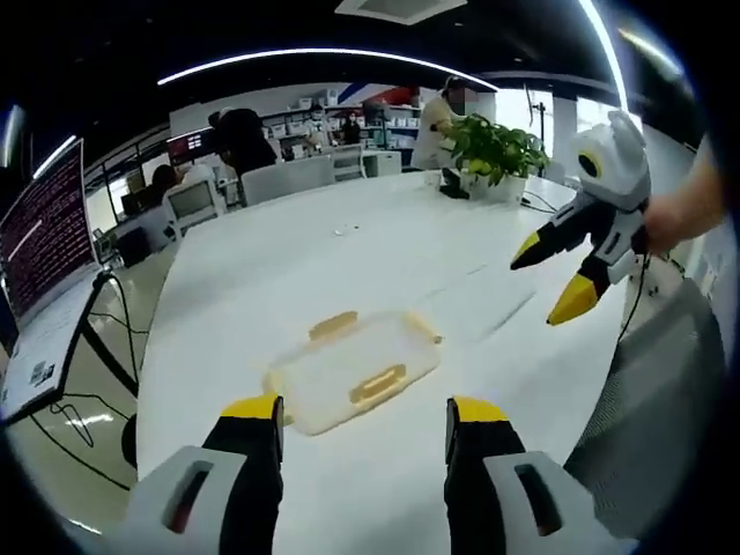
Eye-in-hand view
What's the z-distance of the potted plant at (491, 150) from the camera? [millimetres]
From the lens, the potted plant at (491, 150) is about 662 mm away.

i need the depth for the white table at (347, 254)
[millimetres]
The distance between the camera and the white table at (347, 254) comes out to 475 mm.

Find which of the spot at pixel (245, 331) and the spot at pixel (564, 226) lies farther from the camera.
Ranking the spot at pixel (245, 331) and the spot at pixel (564, 226) by depth, the farther comes out as the spot at pixel (245, 331).

